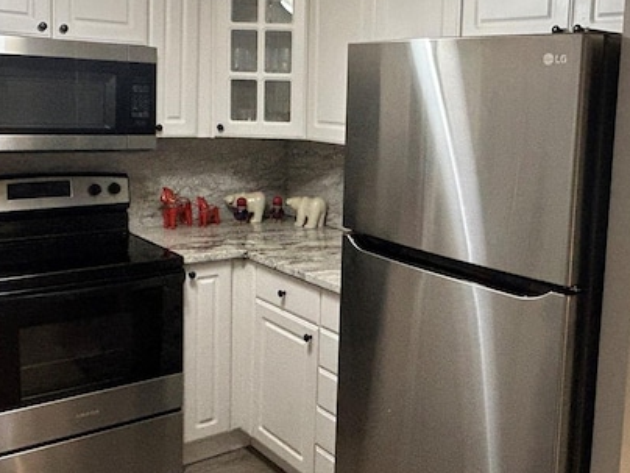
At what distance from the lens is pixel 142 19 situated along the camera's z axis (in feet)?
9.82

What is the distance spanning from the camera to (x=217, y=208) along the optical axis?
3604 millimetres

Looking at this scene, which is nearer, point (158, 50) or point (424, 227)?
point (424, 227)

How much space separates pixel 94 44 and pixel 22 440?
1396 mm

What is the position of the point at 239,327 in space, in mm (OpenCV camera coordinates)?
(-296, 355, 3110)

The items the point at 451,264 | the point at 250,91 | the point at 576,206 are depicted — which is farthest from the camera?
the point at 250,91

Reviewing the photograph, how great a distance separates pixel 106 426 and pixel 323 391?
2.60ft

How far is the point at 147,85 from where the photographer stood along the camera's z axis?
297 cm

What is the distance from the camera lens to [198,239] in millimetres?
3207

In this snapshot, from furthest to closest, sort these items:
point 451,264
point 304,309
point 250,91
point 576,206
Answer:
point 250,91 > point 304,309 > point 451,264 > point 576,206

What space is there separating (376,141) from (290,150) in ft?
6.09

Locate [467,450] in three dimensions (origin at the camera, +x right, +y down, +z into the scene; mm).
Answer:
(353, 493, 1802)

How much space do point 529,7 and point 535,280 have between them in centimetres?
104

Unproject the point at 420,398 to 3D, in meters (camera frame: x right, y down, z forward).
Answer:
(0.26, 0.40, 1.92)

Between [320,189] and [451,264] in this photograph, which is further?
[320,189]

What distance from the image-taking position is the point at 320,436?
2.79m

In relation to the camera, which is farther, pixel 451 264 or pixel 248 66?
pixel 248 66

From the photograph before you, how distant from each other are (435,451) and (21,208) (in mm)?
1960

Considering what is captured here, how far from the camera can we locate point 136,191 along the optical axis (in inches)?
134

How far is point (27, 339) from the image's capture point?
105 inches

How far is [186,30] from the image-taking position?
311cm

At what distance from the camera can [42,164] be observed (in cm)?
316

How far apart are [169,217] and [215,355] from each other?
68cm
